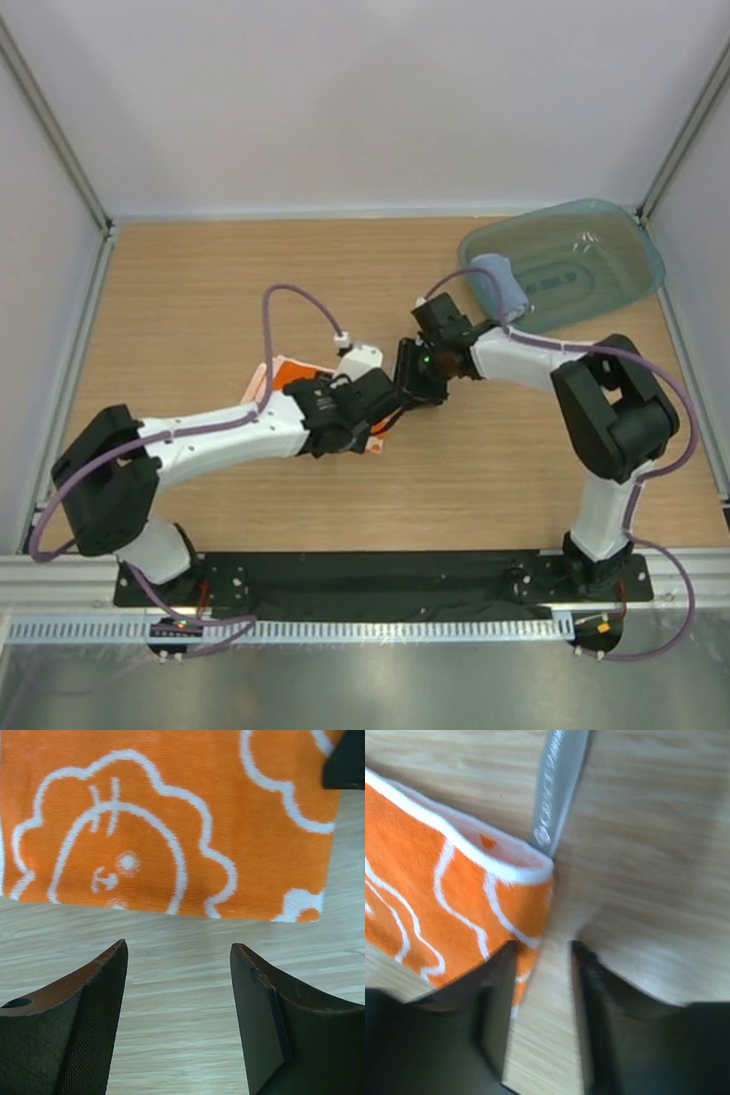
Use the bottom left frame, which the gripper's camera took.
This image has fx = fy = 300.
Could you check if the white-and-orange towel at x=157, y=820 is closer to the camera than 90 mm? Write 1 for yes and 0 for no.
0
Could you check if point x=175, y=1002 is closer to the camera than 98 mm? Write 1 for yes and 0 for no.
0
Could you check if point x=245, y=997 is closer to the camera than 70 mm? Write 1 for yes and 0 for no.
0
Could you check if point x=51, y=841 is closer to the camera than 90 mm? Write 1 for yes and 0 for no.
0
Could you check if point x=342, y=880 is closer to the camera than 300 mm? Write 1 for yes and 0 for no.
1
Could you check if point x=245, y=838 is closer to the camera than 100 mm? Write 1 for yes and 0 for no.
0
